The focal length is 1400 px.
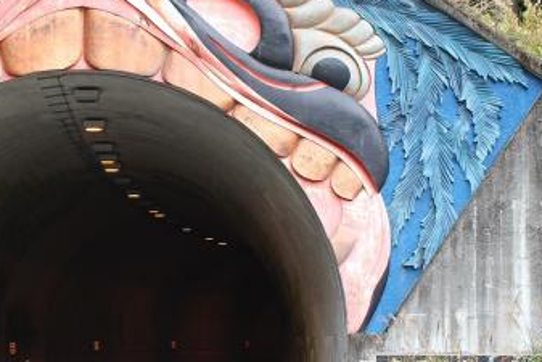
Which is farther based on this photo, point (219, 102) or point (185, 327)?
point (185, 327)

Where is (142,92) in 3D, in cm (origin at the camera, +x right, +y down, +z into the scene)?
(-187, -129, 2029)

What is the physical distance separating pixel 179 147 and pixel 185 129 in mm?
2136

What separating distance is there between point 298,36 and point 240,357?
36119 mm

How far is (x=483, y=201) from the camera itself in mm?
19971

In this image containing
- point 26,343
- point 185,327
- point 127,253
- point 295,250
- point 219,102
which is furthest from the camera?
point 185,327

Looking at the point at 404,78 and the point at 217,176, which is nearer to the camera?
the point at 404,78

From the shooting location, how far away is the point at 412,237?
64.5ft

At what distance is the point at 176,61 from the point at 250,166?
320 centimetres

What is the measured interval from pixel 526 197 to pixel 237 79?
4484 millimetres

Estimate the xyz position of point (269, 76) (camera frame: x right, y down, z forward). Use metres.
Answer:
(-0.02, -1.44, 19.35)

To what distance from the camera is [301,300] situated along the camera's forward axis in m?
24.5

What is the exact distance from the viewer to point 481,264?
65.4ft

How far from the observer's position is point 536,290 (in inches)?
795

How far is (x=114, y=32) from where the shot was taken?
19144 millimetres

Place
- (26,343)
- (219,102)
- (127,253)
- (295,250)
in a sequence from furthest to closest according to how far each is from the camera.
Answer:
(127,253), (26,343), (295,250), (219,102)

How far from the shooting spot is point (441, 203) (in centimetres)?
1978

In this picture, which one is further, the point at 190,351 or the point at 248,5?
the point at 190,351

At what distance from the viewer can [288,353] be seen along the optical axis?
1224 inches

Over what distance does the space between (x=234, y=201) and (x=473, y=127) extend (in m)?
7.85

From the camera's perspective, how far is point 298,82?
19418 millimetres

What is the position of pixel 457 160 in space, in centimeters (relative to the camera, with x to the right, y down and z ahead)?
(260, -29, 1987)

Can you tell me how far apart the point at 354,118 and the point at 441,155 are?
1362 millimetres
